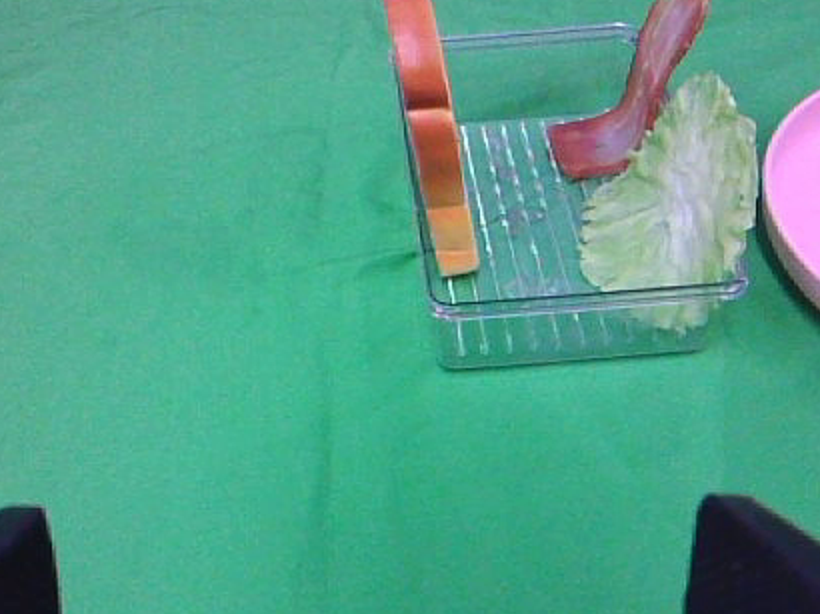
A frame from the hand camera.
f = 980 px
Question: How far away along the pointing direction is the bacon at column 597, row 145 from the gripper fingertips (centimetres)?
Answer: 42.6 centimetres.

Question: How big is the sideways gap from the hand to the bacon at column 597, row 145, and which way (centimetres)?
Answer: Right by 12.9 centimetres.

